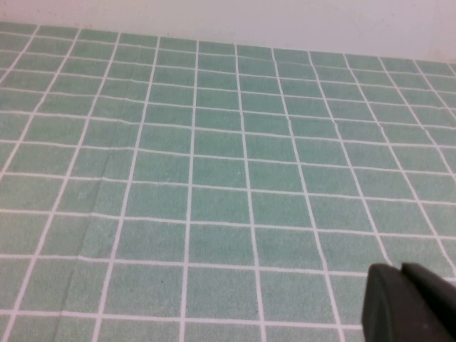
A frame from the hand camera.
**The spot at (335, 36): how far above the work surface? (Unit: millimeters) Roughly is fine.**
23

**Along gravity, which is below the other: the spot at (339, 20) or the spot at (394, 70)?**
spot at (394, 70)

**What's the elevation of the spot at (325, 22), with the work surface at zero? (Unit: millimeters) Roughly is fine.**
41

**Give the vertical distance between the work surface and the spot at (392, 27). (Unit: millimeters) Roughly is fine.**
43

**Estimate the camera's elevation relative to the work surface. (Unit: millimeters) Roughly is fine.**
243

